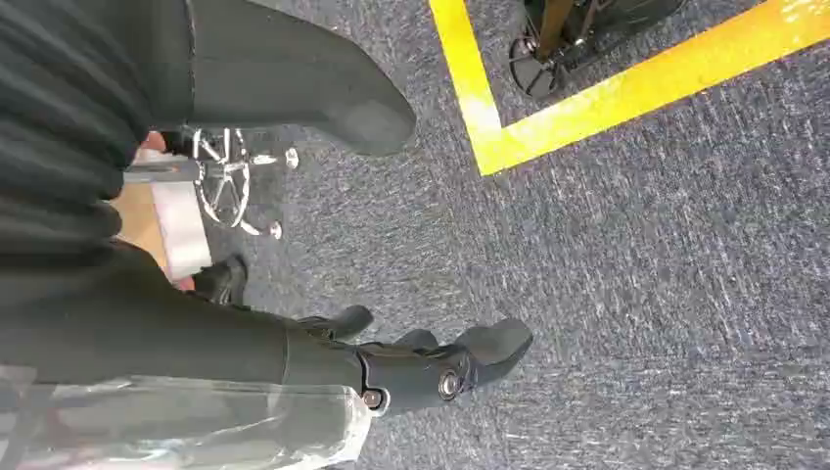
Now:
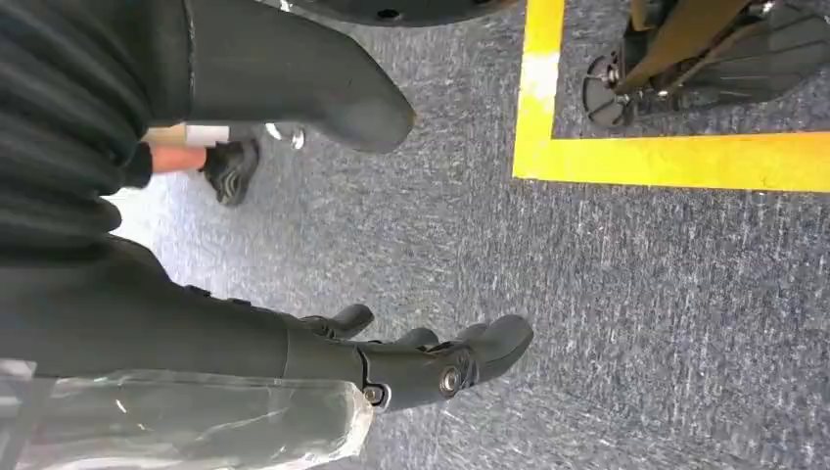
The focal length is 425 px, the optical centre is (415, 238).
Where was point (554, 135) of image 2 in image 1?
[504, 124]
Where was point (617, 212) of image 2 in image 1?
[587, 166]
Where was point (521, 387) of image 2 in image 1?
[570, 373]
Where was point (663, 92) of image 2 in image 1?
[578, 41]
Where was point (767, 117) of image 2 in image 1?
[677, 29]
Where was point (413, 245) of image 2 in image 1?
[415, 280]
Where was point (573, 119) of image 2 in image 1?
[514, 103]
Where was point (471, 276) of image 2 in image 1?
[480, 285]
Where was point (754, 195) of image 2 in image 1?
[698, 96]
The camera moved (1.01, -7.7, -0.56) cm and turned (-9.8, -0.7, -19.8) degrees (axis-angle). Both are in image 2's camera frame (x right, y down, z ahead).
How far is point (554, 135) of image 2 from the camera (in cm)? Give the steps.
Match in image 1: (504, 124)
Lens distortion: small
Without the rotation = (504, 124) rotated by (9.8, 0.7, 19.8) degrees = (563, 84)
Parallax in y = 84 - 135 = -51 px
Pixels from centre = 84 - 238 = -154 px
Depth = (focal length · move down - pixels from centre · move ahead) / parallax = (425 · (-7.7) - (-154) · (-0.56)) / (-51) = (-3272.5 - 86.24) / (-51) = -3358.74 / (-51) = 65.9 cm
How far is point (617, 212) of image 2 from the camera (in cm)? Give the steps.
Match in image 1: (587, 166)
Lens distortion: small
Without the rotation = (587, 166) rotated by (9.8, 0.7, 19.8) degrees = (626, 156)
Parallax in y = 156 - 212 = -56 px
Pixels from centre = 156 - 238 = -82 px
Depth = (focal length · move down - pixels from centre · move ahead) / parallax = (425 · (-7.7) - (-82) · (-0.56)) / (-56) = (-3272.5 - 45.92) / (-56) = -3318.42 / (-56) = 59.3 cm
